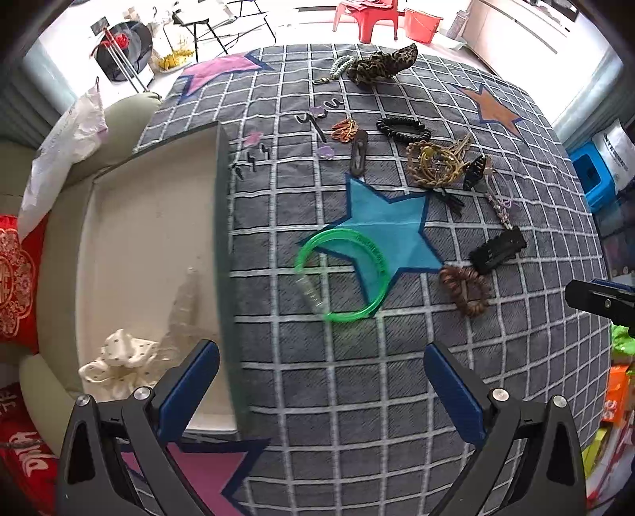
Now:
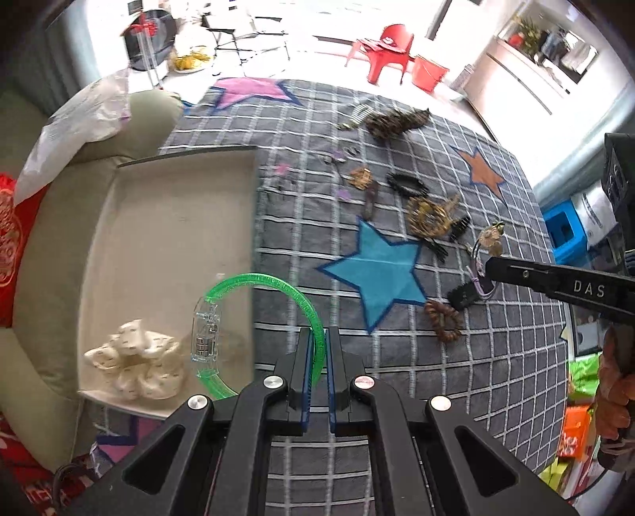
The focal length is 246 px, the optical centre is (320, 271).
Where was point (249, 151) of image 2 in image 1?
[212, 128]
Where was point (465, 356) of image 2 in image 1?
[496, 331]
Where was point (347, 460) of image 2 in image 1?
[355, 463]
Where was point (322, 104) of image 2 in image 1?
[296, 64]
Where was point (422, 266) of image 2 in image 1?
[434, 224]
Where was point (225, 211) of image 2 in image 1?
[195, 197]
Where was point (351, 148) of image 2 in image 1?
[332, 100]
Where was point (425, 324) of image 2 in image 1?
[442, 296]
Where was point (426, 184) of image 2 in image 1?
[427, 126]
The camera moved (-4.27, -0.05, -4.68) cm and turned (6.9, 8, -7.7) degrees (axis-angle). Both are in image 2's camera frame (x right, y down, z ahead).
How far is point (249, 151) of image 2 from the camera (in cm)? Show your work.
Match in image 1: (212, 128)
Lens distortion: too large to triangulate
Estimated depth ≈ 26.4 cm
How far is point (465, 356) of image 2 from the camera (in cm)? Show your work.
Match in image 1: (496, 331)
Lens distortion: too large to triangulate
Estimated depth ≈ 25.0 cm
